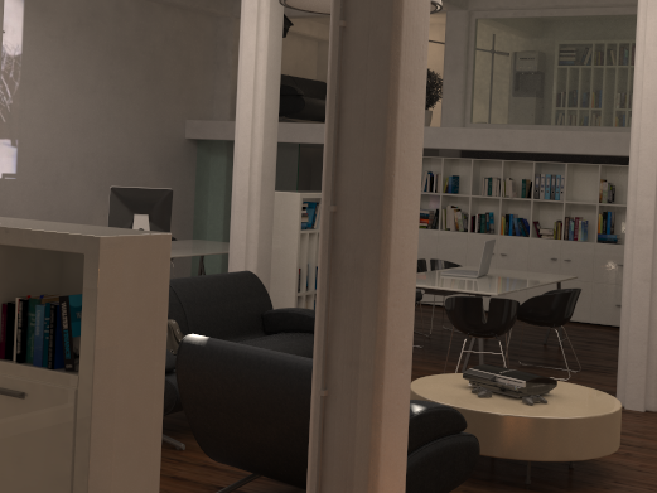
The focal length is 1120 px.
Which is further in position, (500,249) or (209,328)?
(500,249)

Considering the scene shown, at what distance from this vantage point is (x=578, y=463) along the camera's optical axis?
9177 millimetres

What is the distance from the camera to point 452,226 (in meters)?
18.6

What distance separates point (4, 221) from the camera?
566 cm

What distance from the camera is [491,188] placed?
60.2 ft

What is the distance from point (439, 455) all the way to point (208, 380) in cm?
152

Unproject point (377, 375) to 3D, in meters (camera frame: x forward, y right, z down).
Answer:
(5.70, 0.25, 0.64)

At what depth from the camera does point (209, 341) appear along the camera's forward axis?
717cm

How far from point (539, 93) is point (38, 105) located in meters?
8.10

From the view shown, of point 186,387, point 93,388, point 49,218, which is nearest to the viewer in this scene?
point 93,388

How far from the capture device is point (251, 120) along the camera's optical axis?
1341cm

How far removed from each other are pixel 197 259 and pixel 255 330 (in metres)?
9.91

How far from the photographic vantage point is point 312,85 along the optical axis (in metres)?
23.5

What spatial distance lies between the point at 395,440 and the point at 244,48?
837cm

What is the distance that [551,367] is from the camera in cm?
1359

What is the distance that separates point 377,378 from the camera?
5.70 meters

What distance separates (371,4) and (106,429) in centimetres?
245

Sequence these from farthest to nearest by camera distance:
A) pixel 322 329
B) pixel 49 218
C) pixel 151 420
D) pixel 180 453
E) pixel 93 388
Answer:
pixel 49 218
pixel 180 453
pixel 322 329
pixel 151 420
pixel 93 388

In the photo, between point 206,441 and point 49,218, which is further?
point 49,218

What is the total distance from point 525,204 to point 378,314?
13.1 m

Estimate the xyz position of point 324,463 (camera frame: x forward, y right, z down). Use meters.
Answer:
(5.85, -0.02, 1.11)

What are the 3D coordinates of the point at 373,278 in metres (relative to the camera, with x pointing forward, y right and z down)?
(5.67, 0.23, 0.16)

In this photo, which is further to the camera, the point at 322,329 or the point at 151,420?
the point at 322,329
